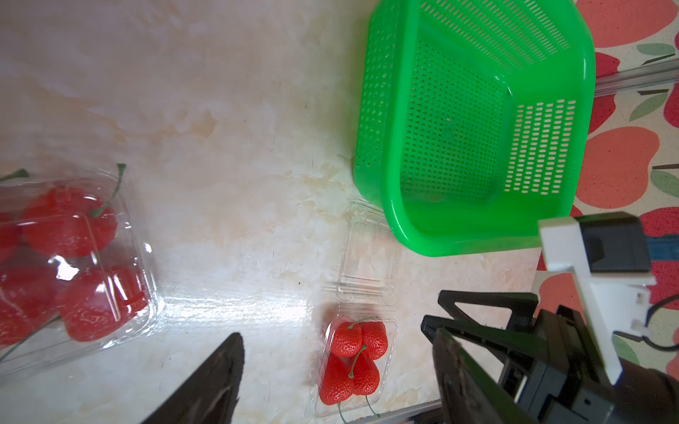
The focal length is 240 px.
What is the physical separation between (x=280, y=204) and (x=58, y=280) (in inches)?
5.69

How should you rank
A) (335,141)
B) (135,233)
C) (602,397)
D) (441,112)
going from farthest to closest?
(441,112) → (335,141) → (135,233) → (602,397)

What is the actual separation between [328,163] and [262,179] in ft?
0.225

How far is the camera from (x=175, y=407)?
0.061 m

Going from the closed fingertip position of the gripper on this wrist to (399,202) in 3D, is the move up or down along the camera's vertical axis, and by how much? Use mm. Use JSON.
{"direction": "up", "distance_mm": 54}

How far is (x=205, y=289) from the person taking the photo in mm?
202

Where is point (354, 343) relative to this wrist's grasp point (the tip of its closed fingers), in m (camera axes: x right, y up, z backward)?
(0.020, -0.084, -0.156)

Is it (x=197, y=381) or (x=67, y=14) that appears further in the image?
(x=67, y=14)

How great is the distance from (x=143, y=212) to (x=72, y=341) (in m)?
0.092

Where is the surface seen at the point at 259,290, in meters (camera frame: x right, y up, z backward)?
(-0.072, -0.073, -0.226)

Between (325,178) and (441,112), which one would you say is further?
(441,112)

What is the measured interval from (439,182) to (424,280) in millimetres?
137

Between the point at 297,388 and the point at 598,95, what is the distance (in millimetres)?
914

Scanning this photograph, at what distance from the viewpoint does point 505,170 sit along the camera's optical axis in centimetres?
40.1

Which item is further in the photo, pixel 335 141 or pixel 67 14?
pixel 335 141

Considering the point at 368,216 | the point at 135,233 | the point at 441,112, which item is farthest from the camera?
the point at 441,112

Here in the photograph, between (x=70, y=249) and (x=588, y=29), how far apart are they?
0.543 m

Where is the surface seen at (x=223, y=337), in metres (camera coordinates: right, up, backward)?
(-0.101, -0.109, -0.214)

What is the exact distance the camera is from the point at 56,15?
141 millimetres

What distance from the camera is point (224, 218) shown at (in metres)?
0.203

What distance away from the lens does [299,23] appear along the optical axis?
21.4 cm

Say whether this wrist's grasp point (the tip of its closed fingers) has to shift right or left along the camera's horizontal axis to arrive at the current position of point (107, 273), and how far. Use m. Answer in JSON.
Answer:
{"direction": "left", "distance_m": 0.134}

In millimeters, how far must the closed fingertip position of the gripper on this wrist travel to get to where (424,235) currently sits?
124

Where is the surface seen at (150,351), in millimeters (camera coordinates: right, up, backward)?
(-145, -106, -187)

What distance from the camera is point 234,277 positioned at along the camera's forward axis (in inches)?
8.38

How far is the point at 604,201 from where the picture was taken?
0.557m

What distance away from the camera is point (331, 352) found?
0.824 feet
